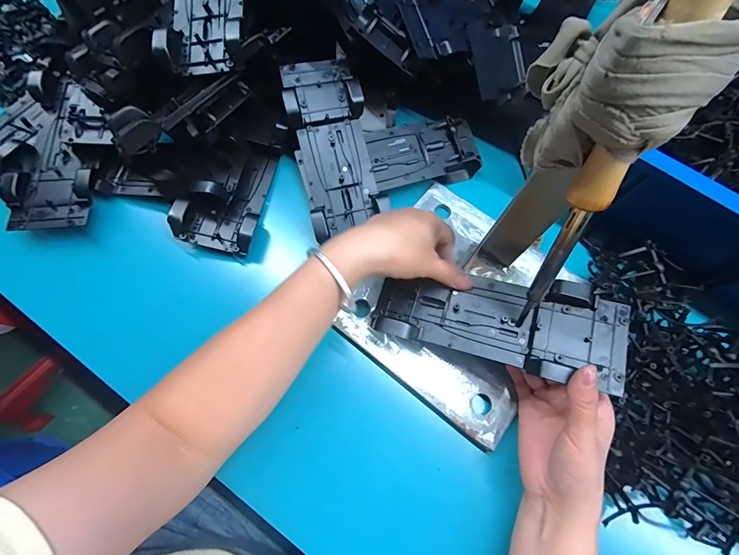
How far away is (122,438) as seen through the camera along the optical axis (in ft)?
0.75

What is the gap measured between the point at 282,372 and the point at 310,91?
0.28 metres

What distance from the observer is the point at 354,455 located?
0.35 metres

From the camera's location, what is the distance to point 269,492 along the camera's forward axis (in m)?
0.33

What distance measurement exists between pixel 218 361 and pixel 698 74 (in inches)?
11.84

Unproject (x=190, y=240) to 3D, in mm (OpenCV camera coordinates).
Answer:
(-175, -37, 350)

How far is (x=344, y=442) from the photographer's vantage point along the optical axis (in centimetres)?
35.5

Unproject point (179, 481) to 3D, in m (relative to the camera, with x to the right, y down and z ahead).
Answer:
(-0.127, 0.136, 0.239)

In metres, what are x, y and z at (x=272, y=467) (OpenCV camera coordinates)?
(-0.090, 0.176, 0.332)

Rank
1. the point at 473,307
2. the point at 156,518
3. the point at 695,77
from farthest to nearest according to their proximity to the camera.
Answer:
the point at 473,307
the point at 156,518
the point at 695,77

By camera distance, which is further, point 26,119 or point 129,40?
point 26,119

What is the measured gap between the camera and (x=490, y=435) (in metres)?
0.31

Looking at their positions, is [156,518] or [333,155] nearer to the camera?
[156,518]

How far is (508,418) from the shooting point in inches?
12.31

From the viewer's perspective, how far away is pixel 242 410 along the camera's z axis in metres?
0.26

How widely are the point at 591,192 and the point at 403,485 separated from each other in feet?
0.98

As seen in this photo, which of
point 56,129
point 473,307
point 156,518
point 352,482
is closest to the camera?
point 156,518

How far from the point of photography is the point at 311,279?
254mm

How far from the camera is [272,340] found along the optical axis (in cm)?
25.6

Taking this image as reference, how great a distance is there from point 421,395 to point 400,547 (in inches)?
5.29

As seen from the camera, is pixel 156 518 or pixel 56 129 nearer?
pixel 156 518

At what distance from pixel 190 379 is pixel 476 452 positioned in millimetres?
259

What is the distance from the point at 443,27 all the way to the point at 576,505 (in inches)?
16.46
